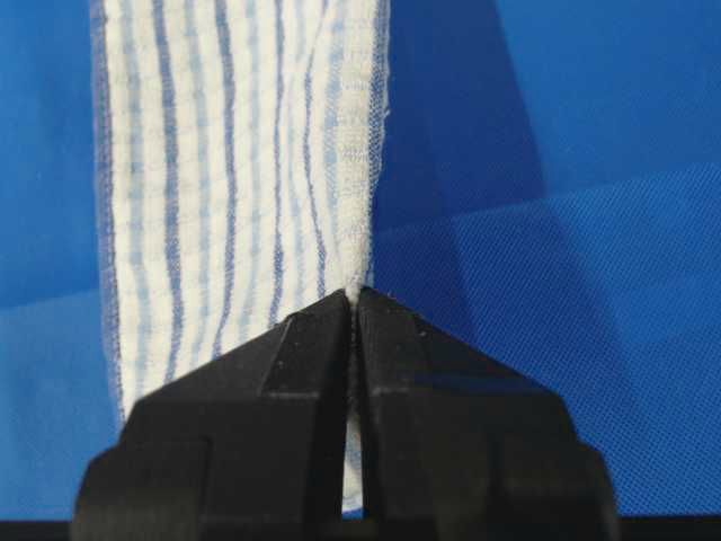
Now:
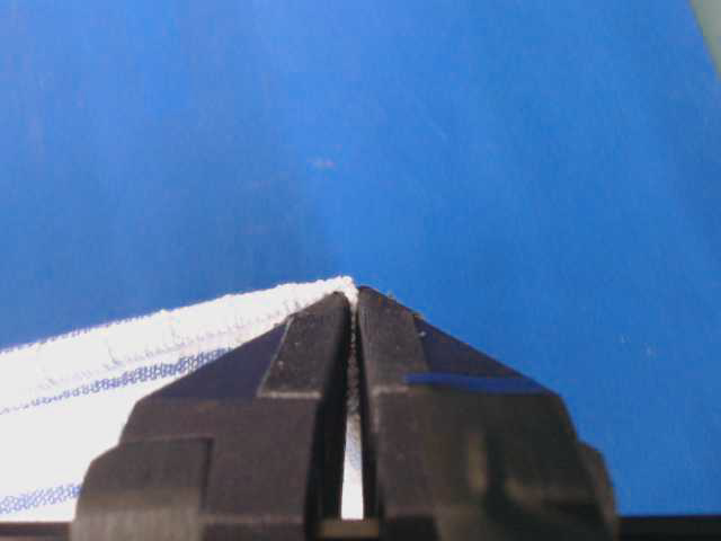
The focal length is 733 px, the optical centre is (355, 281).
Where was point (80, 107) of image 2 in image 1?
out of view
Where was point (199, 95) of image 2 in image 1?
out of view
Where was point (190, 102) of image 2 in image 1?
out of view
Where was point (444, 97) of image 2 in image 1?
out of view
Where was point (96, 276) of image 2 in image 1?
out of view
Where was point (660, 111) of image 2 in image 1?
out of view
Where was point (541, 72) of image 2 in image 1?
out of view
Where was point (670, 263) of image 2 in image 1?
out of view
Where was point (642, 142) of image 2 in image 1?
out of view
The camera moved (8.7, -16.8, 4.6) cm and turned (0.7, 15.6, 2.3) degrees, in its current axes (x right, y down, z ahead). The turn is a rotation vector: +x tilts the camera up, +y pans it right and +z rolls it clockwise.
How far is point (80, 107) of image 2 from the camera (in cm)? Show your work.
Match in image 1: out of view, so can't triangulate
Estimated depth ≈ 27.6 cm
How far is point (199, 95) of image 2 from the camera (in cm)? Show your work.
Match in image 1: out of view, so can't triangulate
Estimated depth ≈ 28.2 cm
